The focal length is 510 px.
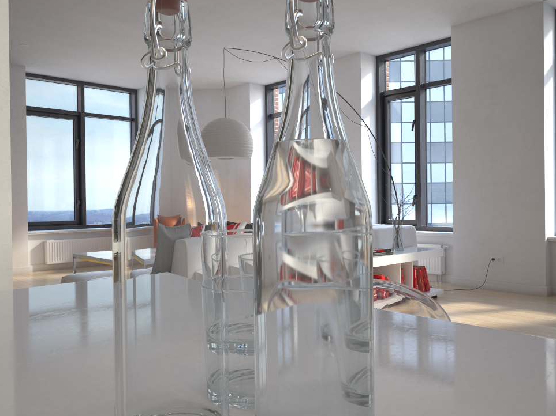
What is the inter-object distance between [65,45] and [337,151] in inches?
277

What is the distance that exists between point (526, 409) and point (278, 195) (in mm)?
230

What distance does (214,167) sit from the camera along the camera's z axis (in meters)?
9.02

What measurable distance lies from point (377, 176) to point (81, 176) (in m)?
4.74

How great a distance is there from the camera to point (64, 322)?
0.60 meters

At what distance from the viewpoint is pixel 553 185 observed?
5.38 metres

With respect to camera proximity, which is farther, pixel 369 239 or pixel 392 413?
pixel 392 413

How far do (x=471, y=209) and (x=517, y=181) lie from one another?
58 centimetres

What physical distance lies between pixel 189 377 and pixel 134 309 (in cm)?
5

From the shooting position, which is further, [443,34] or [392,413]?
[443,34]

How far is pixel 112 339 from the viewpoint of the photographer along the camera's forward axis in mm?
523

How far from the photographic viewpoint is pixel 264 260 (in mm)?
261

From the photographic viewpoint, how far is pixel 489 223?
5.63 meters

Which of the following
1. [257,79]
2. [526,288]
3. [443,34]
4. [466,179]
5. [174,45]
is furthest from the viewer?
[257,79]

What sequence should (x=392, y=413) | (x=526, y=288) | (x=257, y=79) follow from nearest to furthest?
(x=392, y=413), (x=526, y=288), (x=257, y=79)

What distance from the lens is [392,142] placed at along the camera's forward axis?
278 inches

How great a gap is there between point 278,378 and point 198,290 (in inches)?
2.4

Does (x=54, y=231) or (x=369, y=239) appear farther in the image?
(x=54, y=231)

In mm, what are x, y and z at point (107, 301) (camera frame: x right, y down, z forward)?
(-244, 134, 733)

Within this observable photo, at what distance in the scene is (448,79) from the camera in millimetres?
6377

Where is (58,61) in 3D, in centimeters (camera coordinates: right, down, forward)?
(-306, -205, 713)

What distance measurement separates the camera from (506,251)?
5.50 m

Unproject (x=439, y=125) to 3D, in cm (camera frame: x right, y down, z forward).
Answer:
(206, -106, 655)
